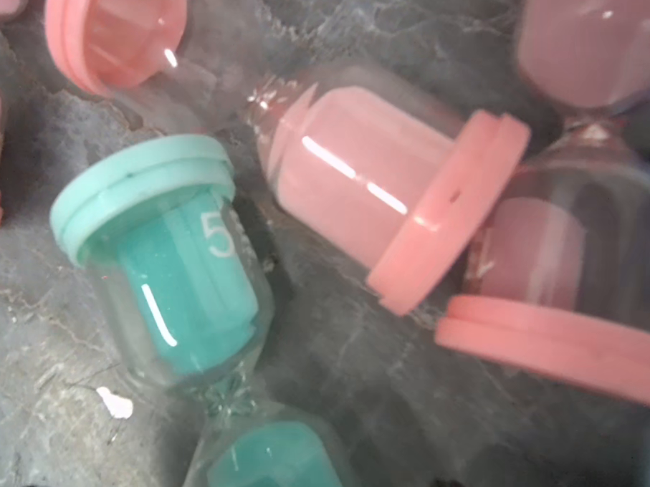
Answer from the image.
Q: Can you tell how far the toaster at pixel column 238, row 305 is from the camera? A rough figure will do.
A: no toaster visible
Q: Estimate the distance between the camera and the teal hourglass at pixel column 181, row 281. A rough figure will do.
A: about 10 cm
